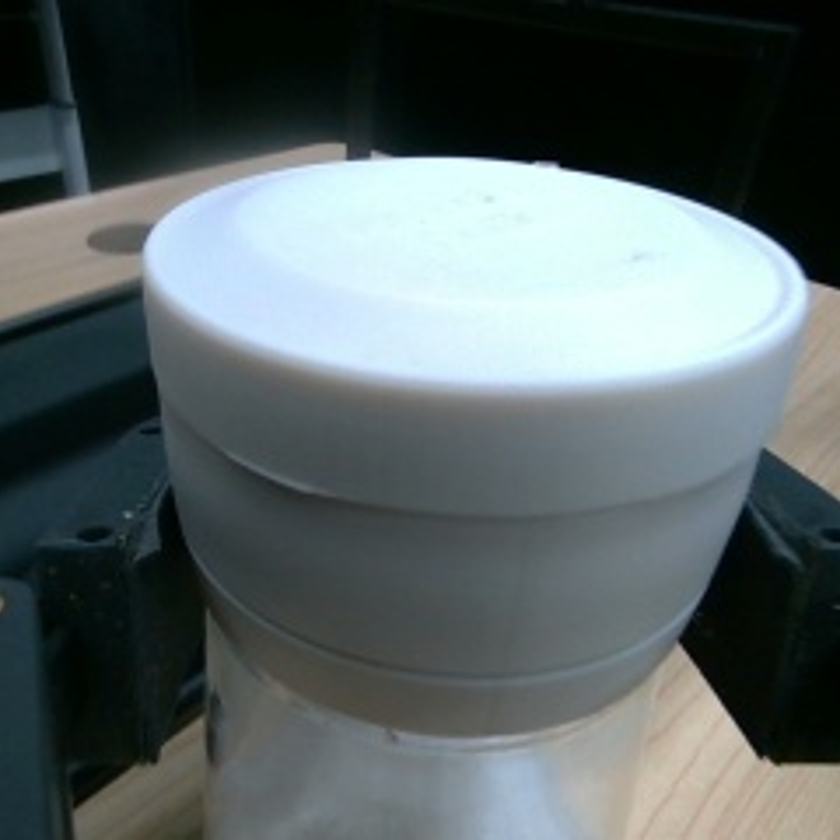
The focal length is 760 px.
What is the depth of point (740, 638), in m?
0.080
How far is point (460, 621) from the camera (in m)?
0.060
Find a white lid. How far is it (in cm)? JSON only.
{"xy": [449, 330], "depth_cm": 5.5}
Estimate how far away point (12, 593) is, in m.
0.071
